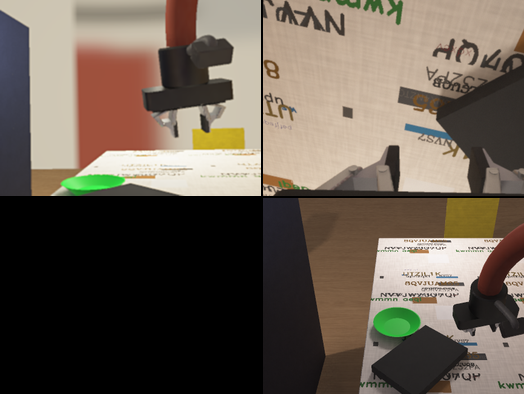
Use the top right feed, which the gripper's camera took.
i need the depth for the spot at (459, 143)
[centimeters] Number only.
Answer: 28.1
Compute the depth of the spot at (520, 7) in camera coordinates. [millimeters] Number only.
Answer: 206
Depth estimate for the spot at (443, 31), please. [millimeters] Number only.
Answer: 235
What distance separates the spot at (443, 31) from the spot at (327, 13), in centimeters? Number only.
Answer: 12.2
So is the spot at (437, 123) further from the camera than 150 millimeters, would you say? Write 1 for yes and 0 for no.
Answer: 1
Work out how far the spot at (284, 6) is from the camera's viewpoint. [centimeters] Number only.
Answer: 26.1
